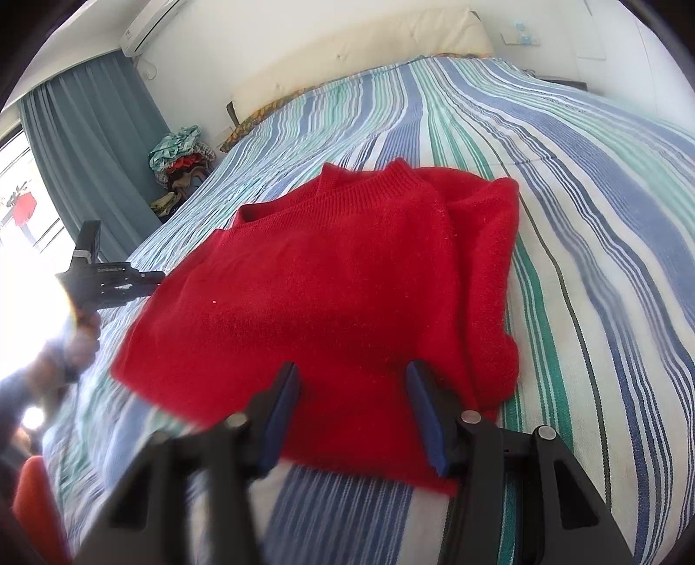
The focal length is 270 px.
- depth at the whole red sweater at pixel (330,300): 0.132 m
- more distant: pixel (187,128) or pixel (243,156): Pixel (187,128)
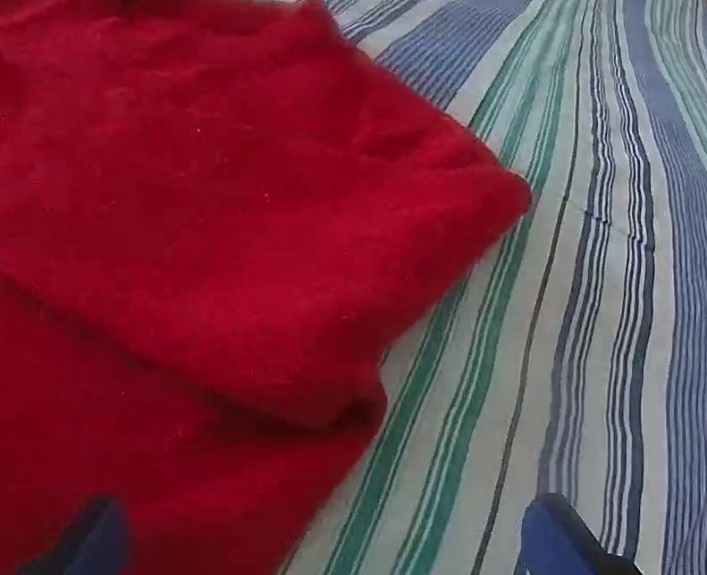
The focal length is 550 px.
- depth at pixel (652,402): 0.193 m
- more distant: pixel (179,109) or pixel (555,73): Pixel (555,73)
